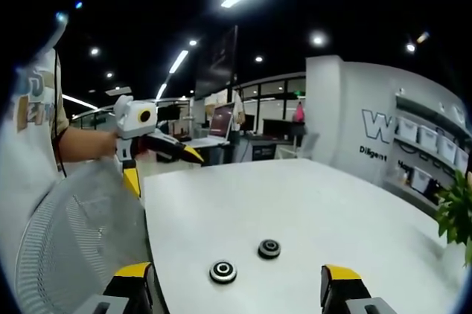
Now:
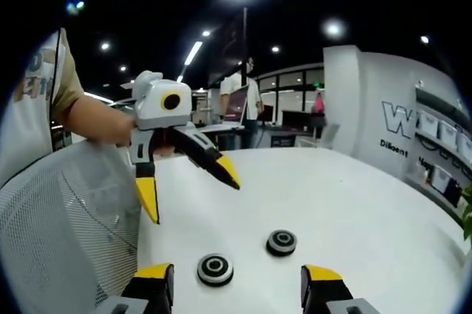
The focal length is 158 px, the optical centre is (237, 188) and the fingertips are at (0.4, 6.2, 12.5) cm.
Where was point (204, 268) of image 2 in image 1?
[215, 270]
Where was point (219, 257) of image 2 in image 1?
[225, 262]
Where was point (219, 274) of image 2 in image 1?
[227, 275]
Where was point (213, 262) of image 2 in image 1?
[221, 266]
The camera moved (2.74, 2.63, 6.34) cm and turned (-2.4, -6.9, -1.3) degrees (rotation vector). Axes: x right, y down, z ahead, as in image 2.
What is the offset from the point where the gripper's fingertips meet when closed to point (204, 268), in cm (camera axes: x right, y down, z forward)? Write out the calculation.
Same point in image 1: (215, 270)
Lens distortion: noticeable, but triangulation still works here
With the camera's turn undone = (215, 270) rotated by (2.4, 6.9, 1.3) degrees = (233, 261)
Shift in x = 233 - 204 = 29 px
Pixels from centre = 233 - 237 = -4 px
Depth = (focal length * move right - pixels from centre * move ahead) / shift = (158 * 2.74 - (-4) * 6.34) / 29 = (432.92 - (-25.36)) / 29 = 458.28 / 29 = 15.8 cm
Right of the camera ≈ -3.8 cm
Down from the camera ≈ 9.0 cm
Offset = (right, down, depth) - fingertips = (-3.8, 9.0, 15.8) - (0.4, 6.2, 12.5) = (-4.2, 2.8, 3.3) cm
Is that point where the fingertips would close? no
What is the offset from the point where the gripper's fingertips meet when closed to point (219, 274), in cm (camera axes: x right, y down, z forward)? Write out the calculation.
Same point in image 1: (227, 275)
Lens distortion: noticeable, but triangulation still works here
With the camera's turn undone = (227, 275) rotated by (2.4, 6.9, 1.3) degrees = (244, 266)
Shift in x = 244 - 219 = 25 px
Pixels from centre = 244 - 237 = 7 px
Depth = (focal length * move right - pixels from centre * move ahead) / shift = (158 * 2.74 - 7 * 6.34) / 25 = (432.92 - 44.38) / 25 = 388.54 / 25 = 15.5 cm
Right of the camera ≈ -2.0 cm
Down from the camera ≈ 9.6 cm
Offset = (right, down, depth) - fingertips = (-2.0, 9.6, 15.5) - (0.4, 6.2, 12.5) = (-2.4, 3.4, 3.0) cm
Is that point where the fingertips would close? no
